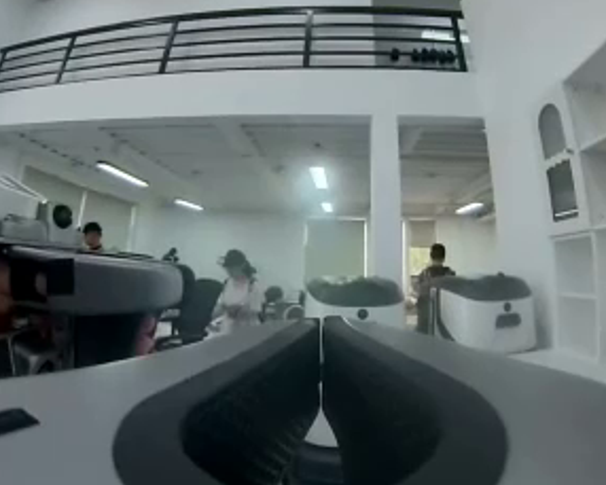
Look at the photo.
Quick one: depth of the point at (354, 5)? 2.70 m
Need the closer of the point at (587, 217) and the point at (373, 70) to the camera. the point at (587, 217)
what depth is the point at (253, 208) at 6.21 m
What's the depth to the point at (202, 214)? 6.30 m
